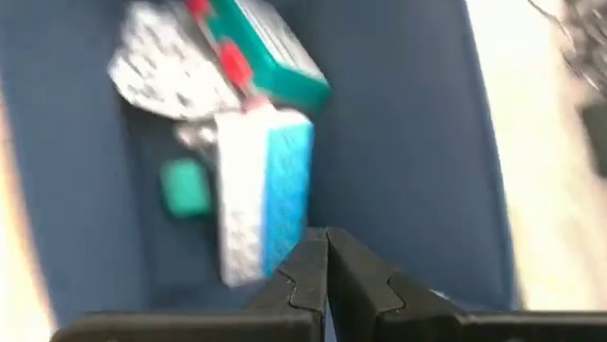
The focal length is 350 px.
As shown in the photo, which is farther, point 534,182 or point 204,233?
point 534,182

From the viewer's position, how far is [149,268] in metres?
0.367

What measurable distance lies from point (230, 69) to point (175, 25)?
0.261 ft

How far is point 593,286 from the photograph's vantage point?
2.034m

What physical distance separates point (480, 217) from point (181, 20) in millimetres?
343

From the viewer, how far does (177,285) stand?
37.6 cm

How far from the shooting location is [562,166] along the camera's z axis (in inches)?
83.05

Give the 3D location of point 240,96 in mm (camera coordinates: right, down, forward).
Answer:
(-65, -75, 353)

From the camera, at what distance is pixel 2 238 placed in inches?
12.98

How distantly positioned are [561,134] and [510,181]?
0.577 m

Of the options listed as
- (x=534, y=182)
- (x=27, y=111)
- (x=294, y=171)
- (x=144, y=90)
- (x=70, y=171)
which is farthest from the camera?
(x=534, y=182)

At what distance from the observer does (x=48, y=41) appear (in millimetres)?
198

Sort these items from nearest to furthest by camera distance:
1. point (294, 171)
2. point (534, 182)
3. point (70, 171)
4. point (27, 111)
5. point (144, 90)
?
point (27, 111)
point (70, 171)
point (144, 90)
point (294, 171)
point (534, 182)

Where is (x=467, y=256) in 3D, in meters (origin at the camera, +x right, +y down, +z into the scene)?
(0.124, 0.064, 0.264)

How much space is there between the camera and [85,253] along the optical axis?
0.622ft

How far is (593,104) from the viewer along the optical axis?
2248 mm

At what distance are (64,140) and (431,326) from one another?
0.217m

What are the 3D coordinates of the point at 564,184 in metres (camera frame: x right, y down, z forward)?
(1.536, 0.080, 2.087)

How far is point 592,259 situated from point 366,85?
2436 mm

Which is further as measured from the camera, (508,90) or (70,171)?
(508,90)

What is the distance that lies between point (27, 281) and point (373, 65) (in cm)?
40.4

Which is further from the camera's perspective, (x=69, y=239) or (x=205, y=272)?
(x=205, y=272)

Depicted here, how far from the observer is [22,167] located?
0.148 metres
